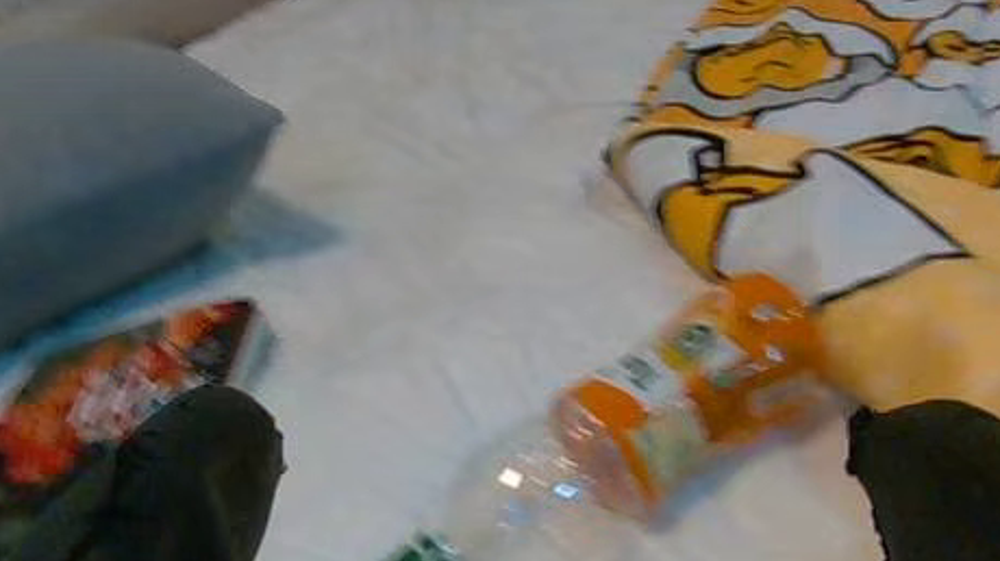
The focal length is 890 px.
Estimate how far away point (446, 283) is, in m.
0.483
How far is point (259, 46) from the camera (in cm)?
97.4
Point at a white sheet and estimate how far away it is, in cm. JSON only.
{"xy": [433, 259], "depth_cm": 50.9}
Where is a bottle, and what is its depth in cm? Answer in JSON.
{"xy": [548, 505], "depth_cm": 33.1}
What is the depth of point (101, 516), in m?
0.070
